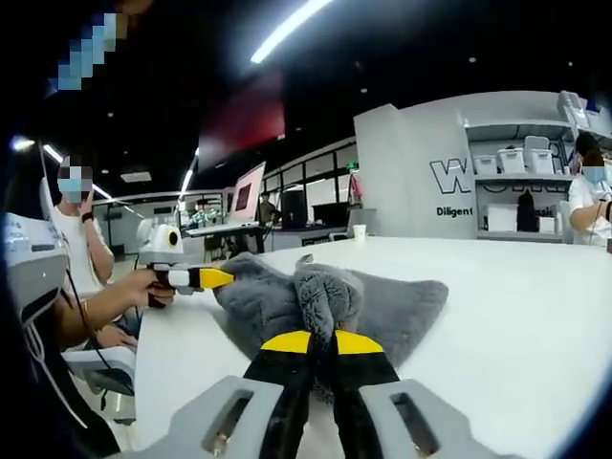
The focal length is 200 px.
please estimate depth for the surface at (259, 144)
68.9 centimetres.
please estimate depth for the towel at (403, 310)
21.0 centimetres.
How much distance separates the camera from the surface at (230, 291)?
22.8 centimetres.
